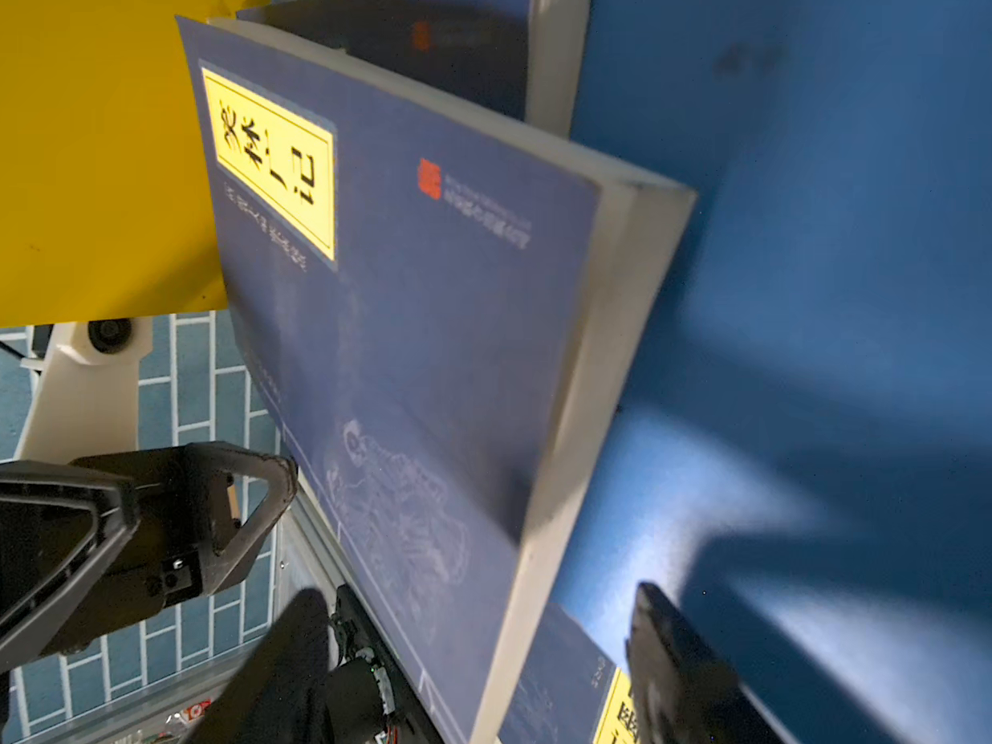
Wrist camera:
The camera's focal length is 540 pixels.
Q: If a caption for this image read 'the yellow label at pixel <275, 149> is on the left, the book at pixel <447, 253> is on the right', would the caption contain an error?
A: no
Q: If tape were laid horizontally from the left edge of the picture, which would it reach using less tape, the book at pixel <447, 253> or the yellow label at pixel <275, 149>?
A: the yellow label
